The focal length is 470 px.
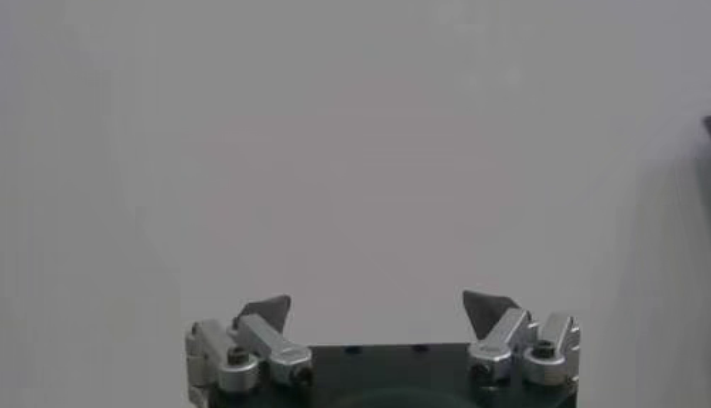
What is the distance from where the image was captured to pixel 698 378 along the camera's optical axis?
601 mm

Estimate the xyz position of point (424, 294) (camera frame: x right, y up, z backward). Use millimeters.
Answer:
(94, -123, -634)

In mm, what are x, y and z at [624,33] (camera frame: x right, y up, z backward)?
(380, 240, -646)

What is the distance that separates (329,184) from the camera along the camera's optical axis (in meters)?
0.657

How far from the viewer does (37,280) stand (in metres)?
0.652

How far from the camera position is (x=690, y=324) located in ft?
1.996

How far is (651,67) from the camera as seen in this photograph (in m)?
0.641

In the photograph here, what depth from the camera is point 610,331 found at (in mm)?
615

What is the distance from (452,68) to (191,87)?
373 mm

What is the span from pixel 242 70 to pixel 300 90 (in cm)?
8.9

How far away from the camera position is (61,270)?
0.653 meters

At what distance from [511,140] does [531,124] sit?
36 millimetres

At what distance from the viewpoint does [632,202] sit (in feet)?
2.059

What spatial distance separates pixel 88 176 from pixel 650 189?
0.782 metres

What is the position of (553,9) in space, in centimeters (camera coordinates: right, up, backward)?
(28.2, 27.6, -65.4)

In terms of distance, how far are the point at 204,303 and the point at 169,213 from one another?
134mm

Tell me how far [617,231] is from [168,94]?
0.656m

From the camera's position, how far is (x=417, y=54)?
0.661m
